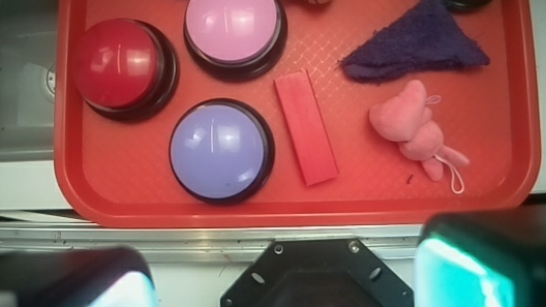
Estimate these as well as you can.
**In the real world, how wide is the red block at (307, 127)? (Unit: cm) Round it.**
roughly 3 cm

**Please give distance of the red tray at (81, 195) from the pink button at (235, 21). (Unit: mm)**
Around 193 mm, point to point.

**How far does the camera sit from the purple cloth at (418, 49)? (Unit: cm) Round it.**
Looks like 27 cm.

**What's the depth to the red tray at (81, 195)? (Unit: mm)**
It's 280 mm away.

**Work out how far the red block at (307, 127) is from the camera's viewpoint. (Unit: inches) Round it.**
Around 11 in.

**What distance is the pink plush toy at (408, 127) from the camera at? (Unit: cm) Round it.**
Roughly 25 cm from the viewpoint.

